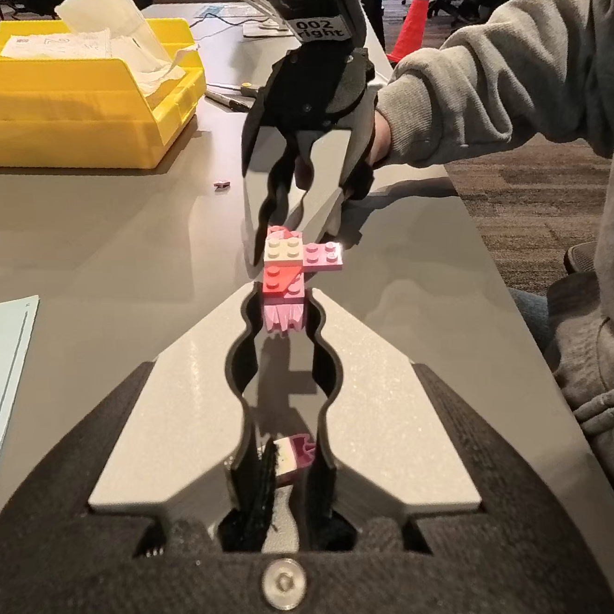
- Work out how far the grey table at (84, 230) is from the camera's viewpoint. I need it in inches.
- Approx. 12.7 inches.
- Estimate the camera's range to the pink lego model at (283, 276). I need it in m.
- Approx. 0.149 metres.
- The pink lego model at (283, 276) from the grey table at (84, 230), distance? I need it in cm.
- Approx. 25.8 centimetres.
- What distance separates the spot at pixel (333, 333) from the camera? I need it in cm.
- Approx. 10.7 centimetres.
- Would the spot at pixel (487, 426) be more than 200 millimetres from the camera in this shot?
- No.
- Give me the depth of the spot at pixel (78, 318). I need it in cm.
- Approx. 24.4 centimetres.
